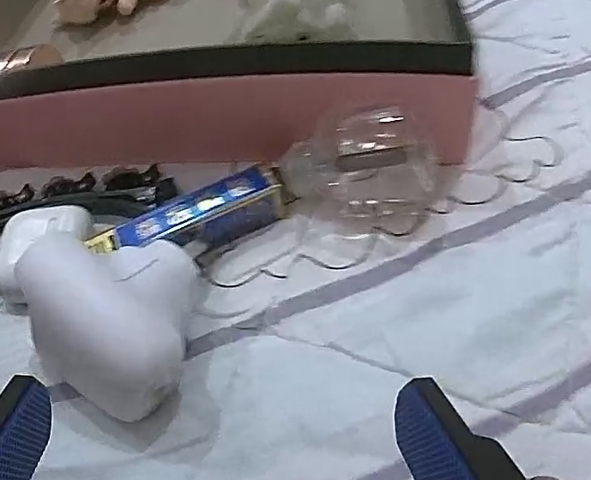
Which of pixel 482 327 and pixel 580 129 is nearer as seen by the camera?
pixel 482 327

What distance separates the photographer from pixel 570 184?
203mm

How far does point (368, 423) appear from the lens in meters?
0.16

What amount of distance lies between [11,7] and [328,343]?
31.4 cm

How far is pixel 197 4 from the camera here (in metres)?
0.30

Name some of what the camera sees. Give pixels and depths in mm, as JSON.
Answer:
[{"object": "white holder", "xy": [106, 324], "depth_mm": 140}]

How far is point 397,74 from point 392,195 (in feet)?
0.15

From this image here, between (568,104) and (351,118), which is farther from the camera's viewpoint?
(568,104)

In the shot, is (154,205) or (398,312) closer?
(398,312)

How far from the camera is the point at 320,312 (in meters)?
0.18

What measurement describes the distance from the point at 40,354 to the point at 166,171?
100mm

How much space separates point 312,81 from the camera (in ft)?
0.61

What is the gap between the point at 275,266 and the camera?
19.6cm

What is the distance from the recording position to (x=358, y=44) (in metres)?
0.17

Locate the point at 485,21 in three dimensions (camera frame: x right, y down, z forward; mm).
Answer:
(111, -122, 268)

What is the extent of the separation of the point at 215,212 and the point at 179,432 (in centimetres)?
8.0

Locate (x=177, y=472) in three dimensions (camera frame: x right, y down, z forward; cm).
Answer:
(-3.6, 7.4, 15.4)

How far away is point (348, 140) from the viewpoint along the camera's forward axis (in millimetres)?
188
